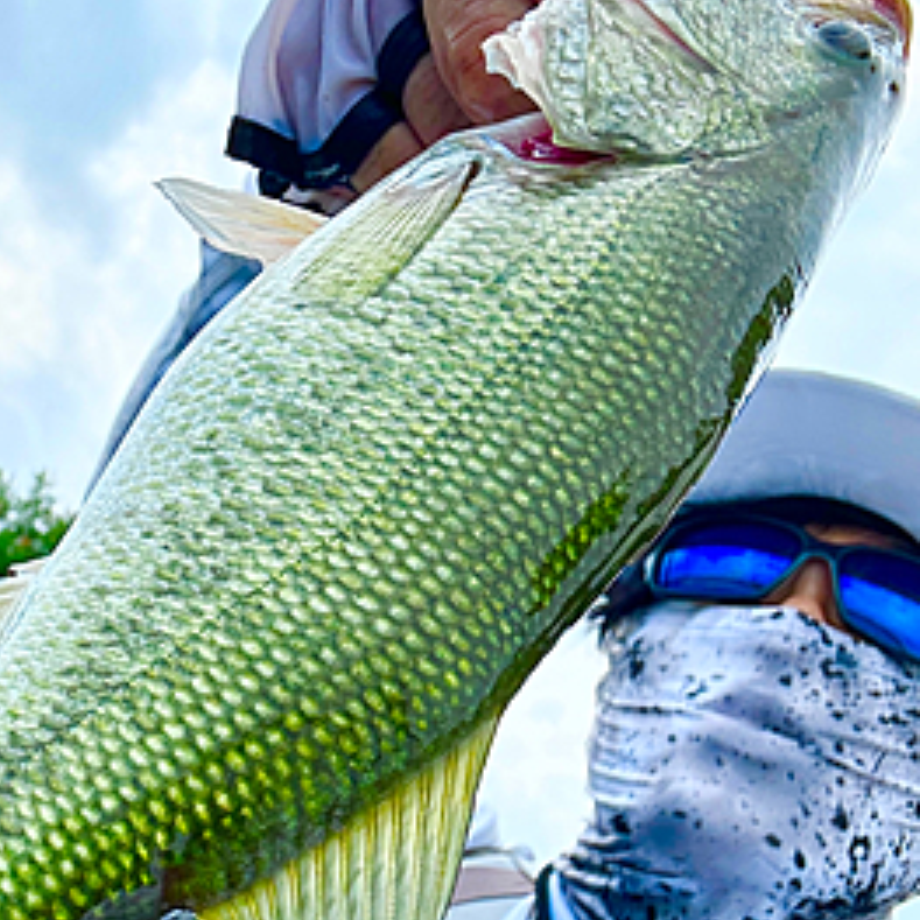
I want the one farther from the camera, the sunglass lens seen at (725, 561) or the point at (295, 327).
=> sunglass lens seen at (725, 561)
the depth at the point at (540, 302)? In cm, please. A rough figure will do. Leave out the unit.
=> 36
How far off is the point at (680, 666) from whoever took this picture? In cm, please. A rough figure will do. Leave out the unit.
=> 59
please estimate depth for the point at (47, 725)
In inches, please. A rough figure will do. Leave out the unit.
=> 13
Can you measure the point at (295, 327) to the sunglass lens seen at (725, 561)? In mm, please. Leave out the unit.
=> 298
